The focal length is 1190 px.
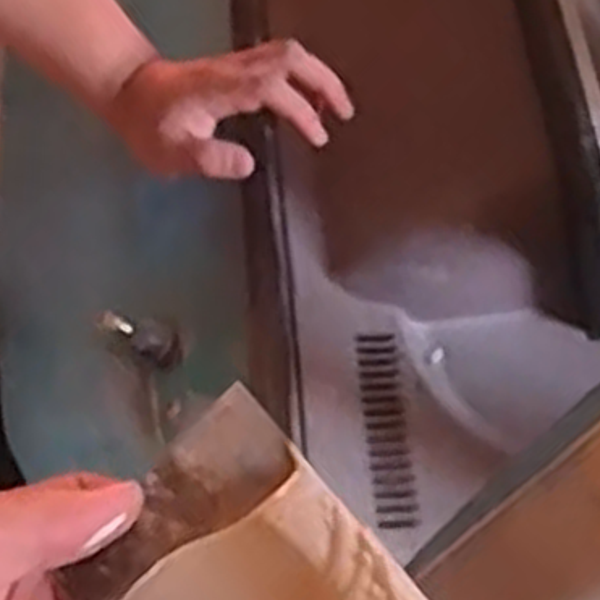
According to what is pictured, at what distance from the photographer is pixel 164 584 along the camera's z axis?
307 millimetres

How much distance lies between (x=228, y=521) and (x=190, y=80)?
18.87 inches

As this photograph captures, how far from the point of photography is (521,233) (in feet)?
2.244

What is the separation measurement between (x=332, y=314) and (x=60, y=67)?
0.252 meters

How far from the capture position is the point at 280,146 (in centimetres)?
78.2

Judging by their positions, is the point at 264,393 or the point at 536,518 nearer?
the point at 536,518

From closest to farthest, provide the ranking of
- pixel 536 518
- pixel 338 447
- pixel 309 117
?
pixel 536 518 → pixel 338 447 → pixel 309 117

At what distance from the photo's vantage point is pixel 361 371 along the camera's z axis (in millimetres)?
688

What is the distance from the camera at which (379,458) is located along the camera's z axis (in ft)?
2.156

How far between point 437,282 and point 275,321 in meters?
0.098

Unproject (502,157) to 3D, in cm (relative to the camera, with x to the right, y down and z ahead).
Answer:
(11.8, -8.3, 70.3)

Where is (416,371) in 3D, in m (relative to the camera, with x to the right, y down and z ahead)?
(0.067, 0.041, 0.692)

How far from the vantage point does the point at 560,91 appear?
68.7cm

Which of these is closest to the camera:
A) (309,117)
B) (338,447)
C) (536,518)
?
(536,518)

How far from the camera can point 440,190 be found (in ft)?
2.370

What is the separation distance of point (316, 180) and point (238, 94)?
0.083 m

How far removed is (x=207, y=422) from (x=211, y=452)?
0.011 metres

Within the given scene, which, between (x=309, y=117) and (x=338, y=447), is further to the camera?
(x=309, y=117)

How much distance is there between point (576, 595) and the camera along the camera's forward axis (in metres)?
0.353

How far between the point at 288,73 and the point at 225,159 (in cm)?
6.6

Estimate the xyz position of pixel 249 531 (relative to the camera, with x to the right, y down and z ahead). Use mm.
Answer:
(-13, 61, 313)

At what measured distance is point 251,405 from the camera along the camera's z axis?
0.346 metres
